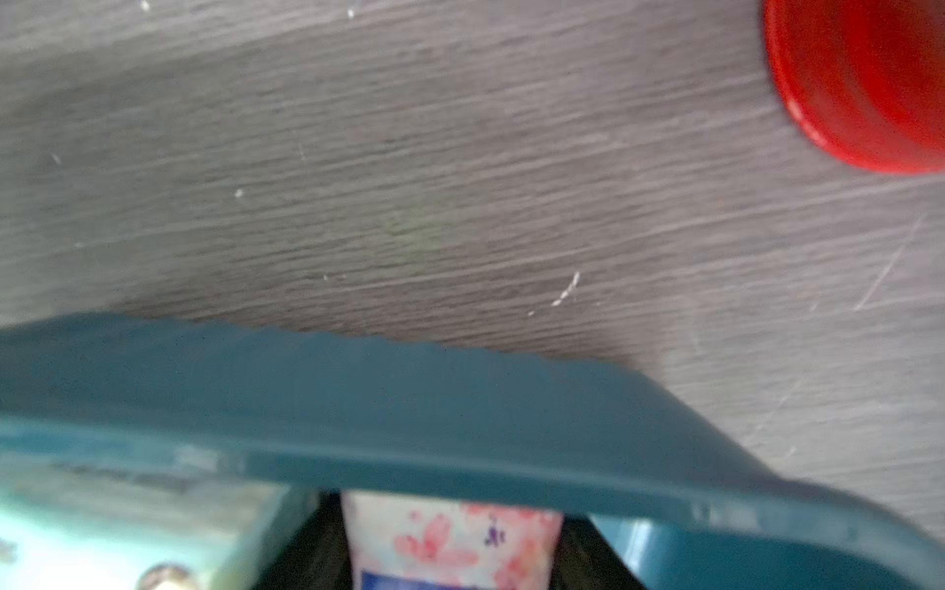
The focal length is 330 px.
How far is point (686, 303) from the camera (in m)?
0.099
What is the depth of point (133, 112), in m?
0.093
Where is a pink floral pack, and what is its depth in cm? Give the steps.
Position in the image: (449, 536)
Edge pixels: (349, 540), (558, 540)
Apparent span = 558 - 349 = 209 px
True span ~ 4.2 cm
Distance from the camera = focal length * true span / apparent span = 330 * 4.2 / 209 = 6.6 cm
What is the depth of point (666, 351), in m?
0.104
